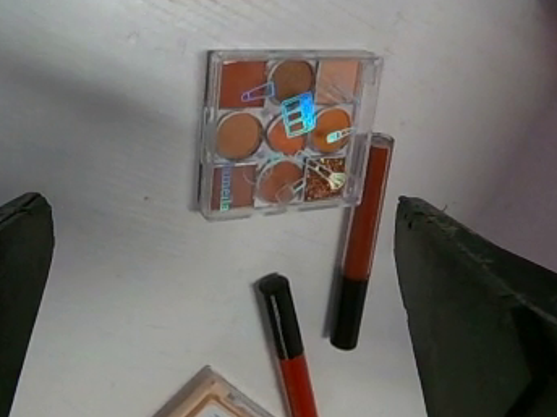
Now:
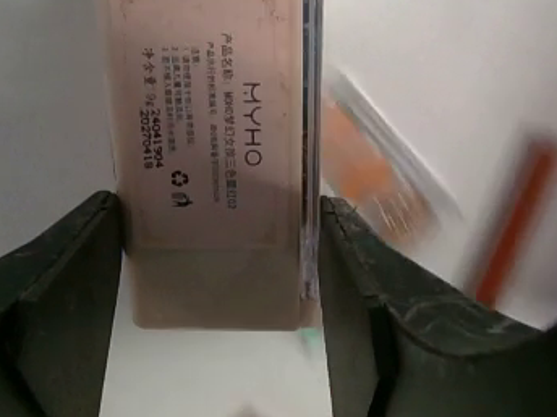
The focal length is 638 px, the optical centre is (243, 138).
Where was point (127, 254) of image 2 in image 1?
on the gripper
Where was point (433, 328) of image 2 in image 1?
on the gripper
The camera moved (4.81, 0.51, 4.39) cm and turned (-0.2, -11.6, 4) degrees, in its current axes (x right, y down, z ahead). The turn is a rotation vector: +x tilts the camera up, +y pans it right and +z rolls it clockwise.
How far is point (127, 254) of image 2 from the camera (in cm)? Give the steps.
Same point in image 1: it moves with the camera, so can't triangulate
Depth by eye ≈ 14.3 cm
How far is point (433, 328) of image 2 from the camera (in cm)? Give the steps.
Same point in image 1: it moves with the camera, so can't triangulate
Depth by eye ≈ 7.2 cm
